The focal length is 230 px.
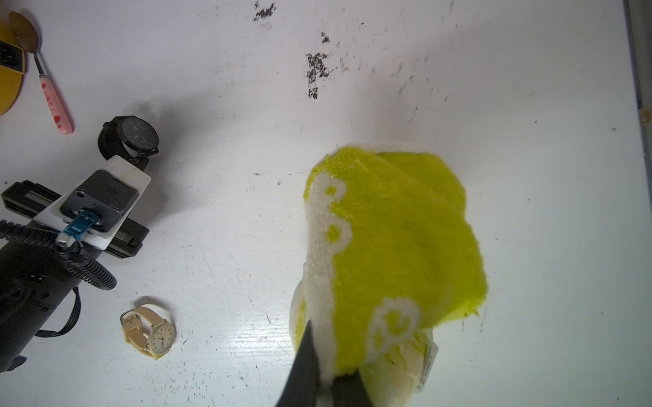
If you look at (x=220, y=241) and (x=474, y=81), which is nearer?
(x=474, y=81)

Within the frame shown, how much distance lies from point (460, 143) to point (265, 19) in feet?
0.832

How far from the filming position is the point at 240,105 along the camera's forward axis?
0.900ft

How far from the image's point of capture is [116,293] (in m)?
0.316

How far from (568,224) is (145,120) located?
487mm

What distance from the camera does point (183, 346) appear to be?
298 mm

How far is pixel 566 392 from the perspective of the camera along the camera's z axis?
0.719ft

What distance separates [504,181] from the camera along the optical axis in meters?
0.224

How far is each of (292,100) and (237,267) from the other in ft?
0.646

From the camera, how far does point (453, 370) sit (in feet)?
0.779

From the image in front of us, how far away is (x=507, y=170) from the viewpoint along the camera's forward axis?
0.224 meters

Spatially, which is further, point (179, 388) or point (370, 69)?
point (179, 388)

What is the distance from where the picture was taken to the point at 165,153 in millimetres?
295

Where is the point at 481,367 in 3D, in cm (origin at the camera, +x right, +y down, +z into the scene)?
(16.0, 15.8, 23.3)

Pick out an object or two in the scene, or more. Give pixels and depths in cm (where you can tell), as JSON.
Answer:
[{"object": "yellow-green terry cloth", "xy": [398, 246]}, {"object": "white tag", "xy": [427, 366]}, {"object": "beige watch", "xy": [151, 332], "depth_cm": 27.4}, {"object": "tabletop", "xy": [529, 211], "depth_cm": 22.1}]

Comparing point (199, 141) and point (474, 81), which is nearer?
point (474, 81)

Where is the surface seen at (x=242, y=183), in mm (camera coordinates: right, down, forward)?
(-98, -19, 276)

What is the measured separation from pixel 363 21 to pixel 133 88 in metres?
0.303
